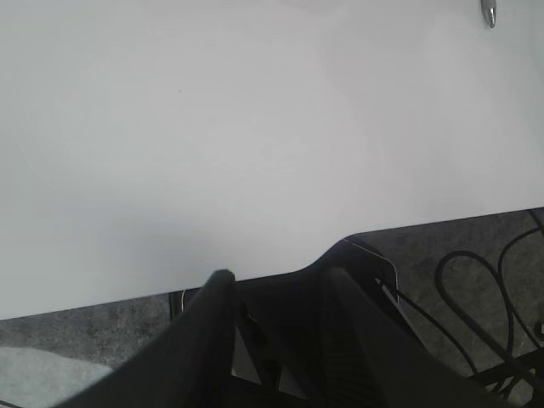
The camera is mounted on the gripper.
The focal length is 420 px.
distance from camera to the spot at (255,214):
0.35 meters.
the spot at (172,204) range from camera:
0.33 meters.
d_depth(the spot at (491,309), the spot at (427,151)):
1.25 meters.
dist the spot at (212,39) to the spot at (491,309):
1.69 meters.
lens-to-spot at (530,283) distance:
1.68 meters.
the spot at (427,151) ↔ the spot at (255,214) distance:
0.18 meters.
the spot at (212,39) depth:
0.34 meters.
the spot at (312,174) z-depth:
0.36 meters.
